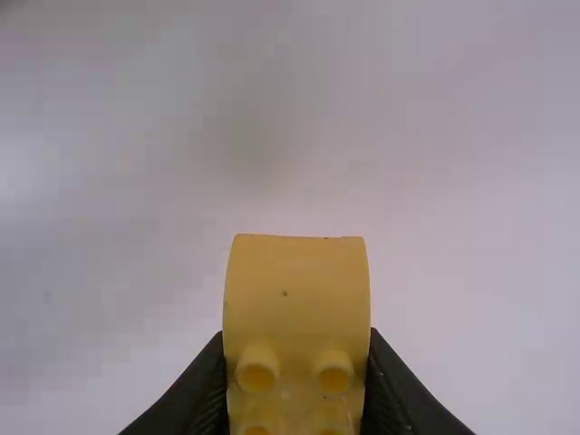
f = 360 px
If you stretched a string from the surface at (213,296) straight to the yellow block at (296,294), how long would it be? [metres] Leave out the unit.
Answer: 0.116
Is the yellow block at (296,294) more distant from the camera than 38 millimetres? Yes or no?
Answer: yes
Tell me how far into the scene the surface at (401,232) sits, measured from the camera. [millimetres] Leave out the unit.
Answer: 181
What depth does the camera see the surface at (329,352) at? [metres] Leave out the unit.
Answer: 0.077
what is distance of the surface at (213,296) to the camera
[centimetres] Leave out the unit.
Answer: 18.3
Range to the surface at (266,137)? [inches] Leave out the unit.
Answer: 5.9
